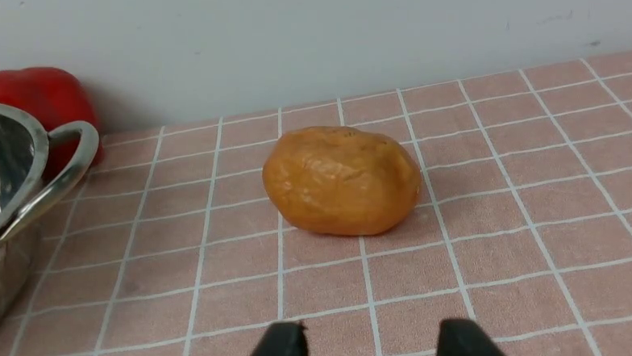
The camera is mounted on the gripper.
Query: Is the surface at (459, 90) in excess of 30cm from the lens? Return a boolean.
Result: true
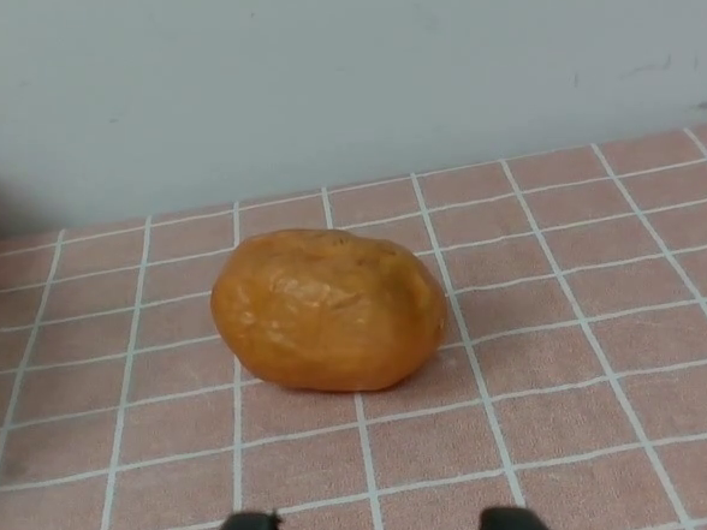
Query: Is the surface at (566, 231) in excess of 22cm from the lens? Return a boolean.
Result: true
